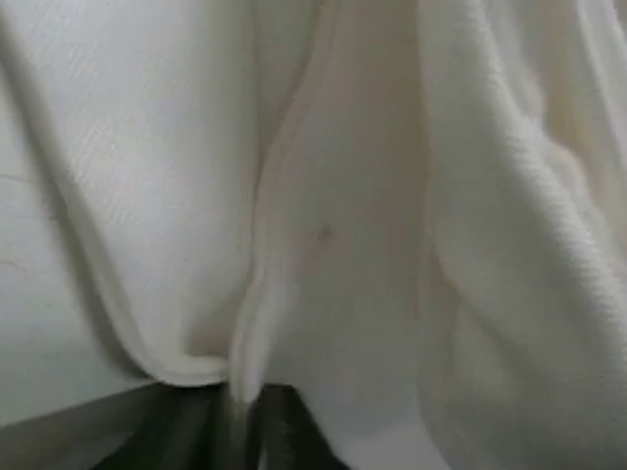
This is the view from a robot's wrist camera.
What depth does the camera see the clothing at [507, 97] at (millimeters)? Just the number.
133
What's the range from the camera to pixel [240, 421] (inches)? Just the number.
5.6
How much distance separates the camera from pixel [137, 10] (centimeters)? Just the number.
10.8
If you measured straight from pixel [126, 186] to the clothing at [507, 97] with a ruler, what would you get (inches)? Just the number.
2.3
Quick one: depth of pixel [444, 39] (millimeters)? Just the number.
130
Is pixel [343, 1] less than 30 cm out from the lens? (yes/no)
yes
